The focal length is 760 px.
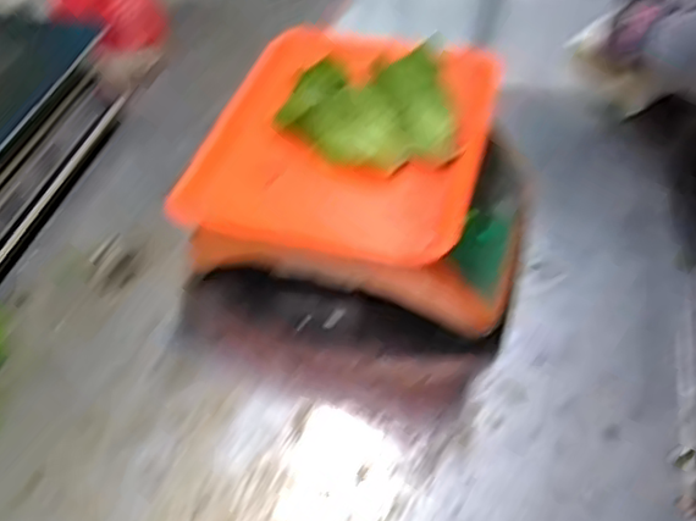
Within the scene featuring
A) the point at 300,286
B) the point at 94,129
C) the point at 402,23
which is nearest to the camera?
the point at 300,286

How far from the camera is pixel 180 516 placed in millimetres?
553

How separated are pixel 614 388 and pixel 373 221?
0.819 ft

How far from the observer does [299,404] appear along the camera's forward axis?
632mm

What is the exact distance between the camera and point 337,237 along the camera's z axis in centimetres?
62.7

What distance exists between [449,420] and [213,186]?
283 millimetres

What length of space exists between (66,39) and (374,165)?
0.38 m

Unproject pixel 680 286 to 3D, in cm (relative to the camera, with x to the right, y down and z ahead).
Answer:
(32.1, 2.5, 74.5)

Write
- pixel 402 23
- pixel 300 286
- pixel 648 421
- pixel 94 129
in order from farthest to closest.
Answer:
pixel 402 23 > pixel 94 129 > pixel 300 286 > pixel 648 421

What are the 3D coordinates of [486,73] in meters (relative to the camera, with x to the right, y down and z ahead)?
(0.137, -0.185, 0.767)

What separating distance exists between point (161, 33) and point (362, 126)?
0.56m

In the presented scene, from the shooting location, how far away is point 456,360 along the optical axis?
0.69m

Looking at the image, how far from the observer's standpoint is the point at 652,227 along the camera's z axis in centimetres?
83.6

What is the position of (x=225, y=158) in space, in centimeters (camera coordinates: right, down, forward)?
(-10.7, -9.0, 66.4)

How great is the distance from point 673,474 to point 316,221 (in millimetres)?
342

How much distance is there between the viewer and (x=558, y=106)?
0.98 meters

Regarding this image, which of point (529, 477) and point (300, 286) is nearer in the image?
point (529, 477)

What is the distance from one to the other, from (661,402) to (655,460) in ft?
0.19

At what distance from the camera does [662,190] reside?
952 mm

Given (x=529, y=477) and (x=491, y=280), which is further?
(x=491, y=280)

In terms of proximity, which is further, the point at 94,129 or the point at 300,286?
the point at 94,129

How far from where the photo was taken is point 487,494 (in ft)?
1.88

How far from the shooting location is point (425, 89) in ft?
2.19
